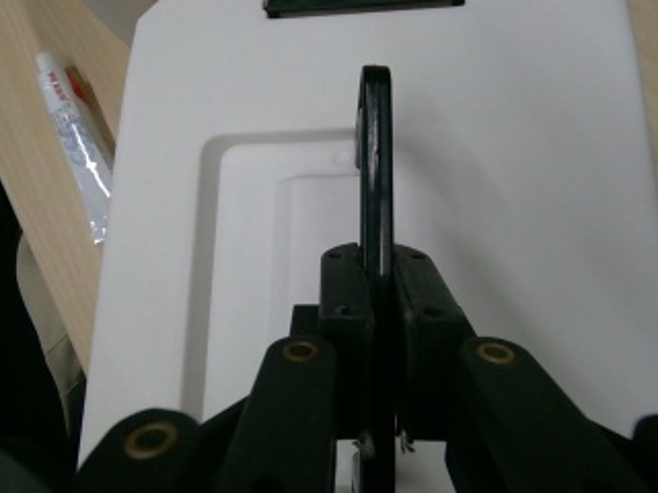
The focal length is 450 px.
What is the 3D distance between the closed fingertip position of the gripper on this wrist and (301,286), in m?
0.043

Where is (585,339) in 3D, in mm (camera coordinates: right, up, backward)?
(68, -25, -119)

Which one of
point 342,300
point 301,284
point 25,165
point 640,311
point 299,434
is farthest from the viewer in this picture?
point 25,165

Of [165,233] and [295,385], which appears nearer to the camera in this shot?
[295,385]

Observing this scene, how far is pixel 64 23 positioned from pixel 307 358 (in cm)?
34.8

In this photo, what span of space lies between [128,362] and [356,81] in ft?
0.413

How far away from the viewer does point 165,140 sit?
166mm

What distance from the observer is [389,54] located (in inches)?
6.36

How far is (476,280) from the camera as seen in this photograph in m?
0.133

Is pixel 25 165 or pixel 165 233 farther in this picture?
pixel 25 165

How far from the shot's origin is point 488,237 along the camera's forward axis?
0.136m

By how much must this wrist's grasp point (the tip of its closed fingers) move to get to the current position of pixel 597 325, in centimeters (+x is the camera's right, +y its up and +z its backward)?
(6.4, -1.5, -0.7)

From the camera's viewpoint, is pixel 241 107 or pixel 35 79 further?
pixel 35 79

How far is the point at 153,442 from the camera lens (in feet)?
0.184

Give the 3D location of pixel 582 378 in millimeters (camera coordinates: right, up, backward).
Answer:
(65, -34, -115)

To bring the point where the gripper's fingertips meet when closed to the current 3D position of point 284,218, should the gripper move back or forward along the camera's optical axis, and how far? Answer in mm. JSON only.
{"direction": "forward", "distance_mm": 48}

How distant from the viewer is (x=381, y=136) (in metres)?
0.094

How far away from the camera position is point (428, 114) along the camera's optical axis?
0.153 metres

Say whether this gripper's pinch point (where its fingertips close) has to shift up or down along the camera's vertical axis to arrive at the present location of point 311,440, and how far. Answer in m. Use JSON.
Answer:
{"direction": "down", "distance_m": 0.017}

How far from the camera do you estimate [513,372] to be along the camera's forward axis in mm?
66

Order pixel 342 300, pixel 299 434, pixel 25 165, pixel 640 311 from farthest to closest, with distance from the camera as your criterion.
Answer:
pixel 25 165 → pixel 640 311 → pixel 342 300 → pixel 299 434

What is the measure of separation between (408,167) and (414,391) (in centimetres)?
9.0

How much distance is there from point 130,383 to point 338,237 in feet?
0.274

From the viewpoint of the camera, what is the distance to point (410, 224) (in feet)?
0.471

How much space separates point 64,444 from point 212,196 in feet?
1.023

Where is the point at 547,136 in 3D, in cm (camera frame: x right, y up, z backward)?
(6.9, 3.5, -14.0)

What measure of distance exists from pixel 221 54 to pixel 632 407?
0.569 ft
